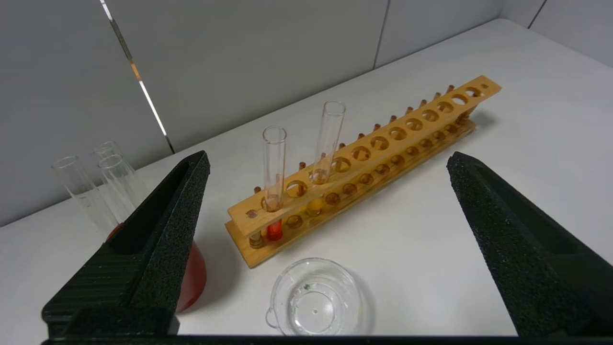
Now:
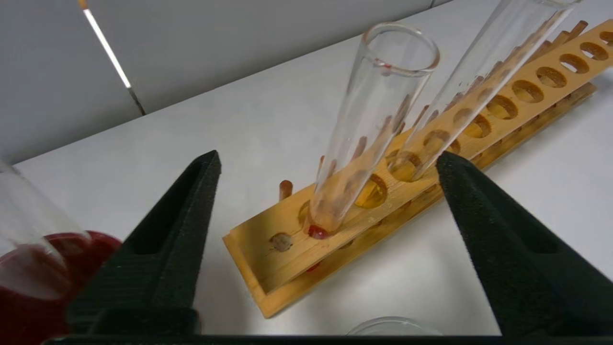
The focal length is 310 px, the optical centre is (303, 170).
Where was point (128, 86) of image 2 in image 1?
[165, 134]
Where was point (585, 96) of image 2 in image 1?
[468, 129]
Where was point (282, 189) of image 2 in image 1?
[255, 191]
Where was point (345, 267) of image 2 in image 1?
[298, 240]
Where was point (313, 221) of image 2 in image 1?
[266, 203]
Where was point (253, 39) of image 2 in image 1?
[244, 101]
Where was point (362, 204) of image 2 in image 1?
[294, 196]
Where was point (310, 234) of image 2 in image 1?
[266, 210]
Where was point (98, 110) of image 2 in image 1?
[147, 151]
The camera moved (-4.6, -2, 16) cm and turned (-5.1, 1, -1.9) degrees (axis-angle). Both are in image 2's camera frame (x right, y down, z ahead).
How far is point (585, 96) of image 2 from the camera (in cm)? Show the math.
In image 1: (468, 129)
Lens distortion: small
Without the rotation = (468, 129) rotated by (5.1, -1, 1.9) degrees = (465, 107)
Shift in x = 465 - 585 = -120 px
Pixels from centre = 465 - 303 = 162 px
Depth = (focal length * move right - pixels from centre * move ahead) / shift = (310 * (-4.6) - 162 * 16) / (-120) = (-1426 - 2592) / (-120) = -4018 / (-120) = 33.5 cm
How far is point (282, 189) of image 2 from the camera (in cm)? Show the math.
In image 1: (255, 191)
Lens distortion: small
Without the rotation = (255, 191) rotated by (5.1, -1, 1.9) degrees = (249, 162)
Shift in x = 249 - 282 = -33 px
Pixels from centre = 249 - 303 = -54 px
Depth = (focal length * move right - pixels from centre * move ahead) / shift = (310 * (-4.6) - (-54) * 16) / (-33) = (-1426 - (-864)) / (-33) = -562 / (-33) = 17.0 cm
